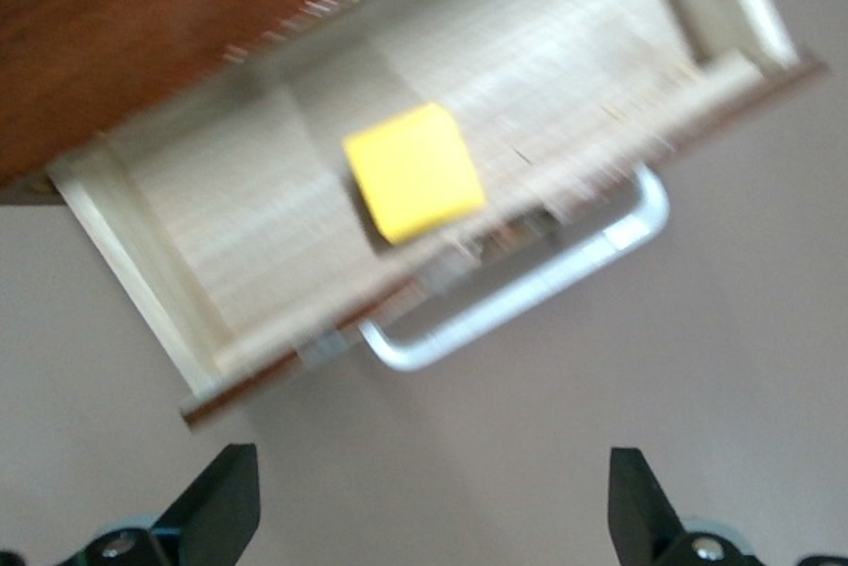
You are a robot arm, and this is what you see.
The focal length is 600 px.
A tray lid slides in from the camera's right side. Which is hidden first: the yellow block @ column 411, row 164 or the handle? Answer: the handle
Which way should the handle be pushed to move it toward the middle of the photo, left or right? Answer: left
